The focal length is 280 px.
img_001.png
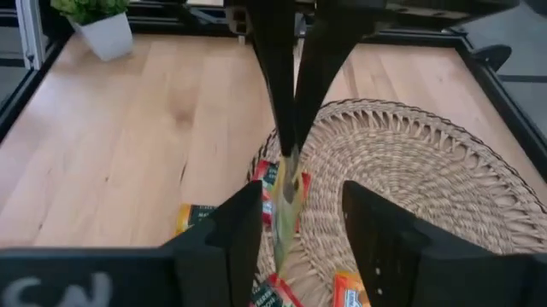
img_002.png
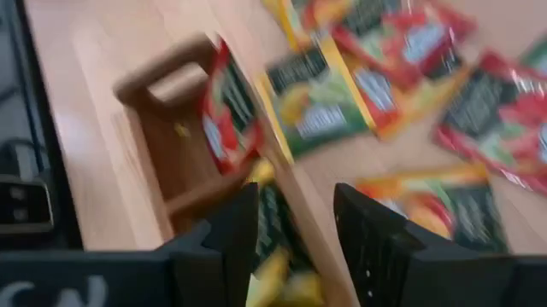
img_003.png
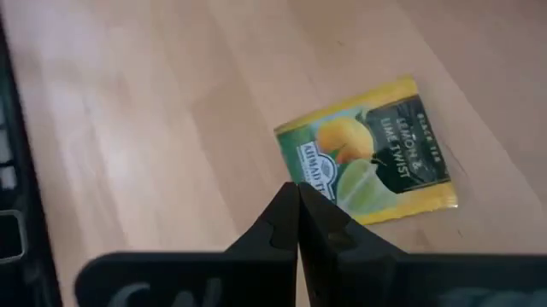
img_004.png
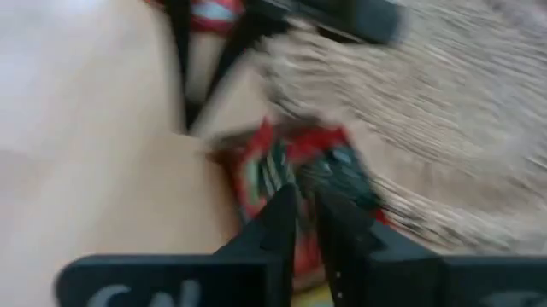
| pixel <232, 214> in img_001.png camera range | 7.8 centimetres |
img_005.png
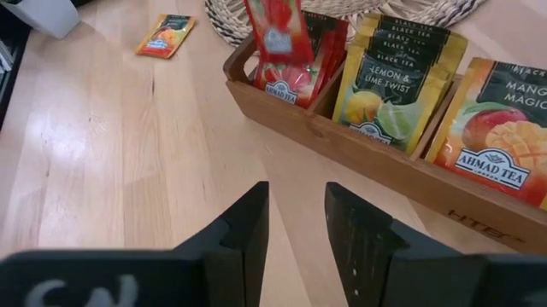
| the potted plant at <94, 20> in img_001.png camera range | 38.5 centimetres |
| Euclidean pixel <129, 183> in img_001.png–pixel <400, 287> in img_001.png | 32.9 centimetres |
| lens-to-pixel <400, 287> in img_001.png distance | 6.5 centimetres |
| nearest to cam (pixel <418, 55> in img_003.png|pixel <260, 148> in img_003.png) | pixel <418, 55> in img_003.png |
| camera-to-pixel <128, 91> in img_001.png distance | 41.2 centimetres |
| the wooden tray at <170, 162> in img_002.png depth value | 19.0 centimetres |
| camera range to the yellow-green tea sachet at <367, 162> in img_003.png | 13.8 centimetres |
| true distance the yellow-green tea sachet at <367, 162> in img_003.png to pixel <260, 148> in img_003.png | 6.4 centimetres |
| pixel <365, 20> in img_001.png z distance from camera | 12.9 centimetres |
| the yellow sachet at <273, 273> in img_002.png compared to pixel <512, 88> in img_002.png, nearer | the yellow sachet at <273, 273> in img_002.png |
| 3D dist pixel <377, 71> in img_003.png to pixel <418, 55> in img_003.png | 2.0 centimetres |
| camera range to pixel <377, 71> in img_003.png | 14.5 centimetres |
